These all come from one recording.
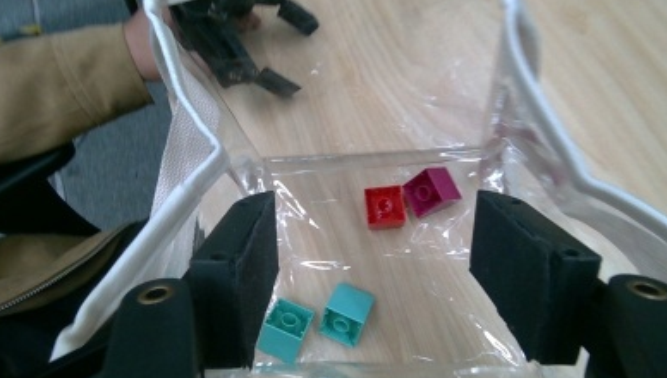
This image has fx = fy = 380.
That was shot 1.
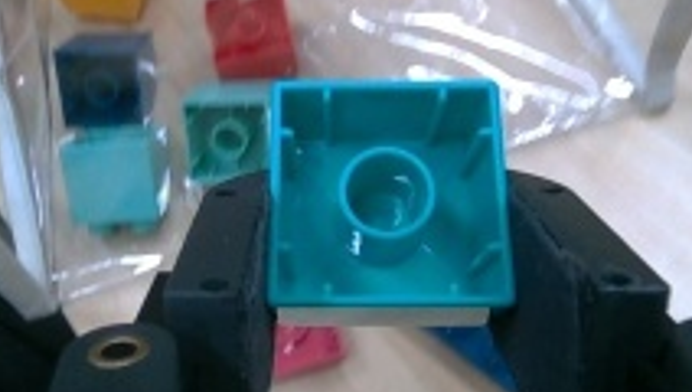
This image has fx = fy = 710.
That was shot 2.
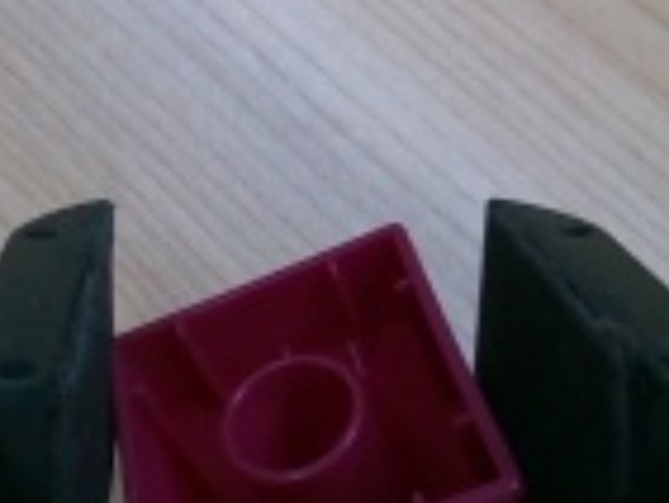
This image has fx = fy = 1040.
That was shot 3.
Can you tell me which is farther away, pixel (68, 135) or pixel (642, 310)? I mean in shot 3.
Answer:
pixel (68, 135)
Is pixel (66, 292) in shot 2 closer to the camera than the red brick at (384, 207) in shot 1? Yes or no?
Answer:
Yes.
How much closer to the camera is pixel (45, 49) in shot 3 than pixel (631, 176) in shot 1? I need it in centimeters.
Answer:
17.7
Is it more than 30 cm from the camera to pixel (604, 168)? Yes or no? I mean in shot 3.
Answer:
No.
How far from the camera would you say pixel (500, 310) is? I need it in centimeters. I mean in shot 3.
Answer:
9.6
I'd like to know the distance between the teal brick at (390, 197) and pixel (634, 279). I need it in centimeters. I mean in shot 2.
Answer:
3.7
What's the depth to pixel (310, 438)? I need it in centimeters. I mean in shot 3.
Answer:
9.4
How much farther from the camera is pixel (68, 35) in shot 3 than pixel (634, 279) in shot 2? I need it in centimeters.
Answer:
6.7
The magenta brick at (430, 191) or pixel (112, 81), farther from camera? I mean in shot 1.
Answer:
pixel (112, 81)
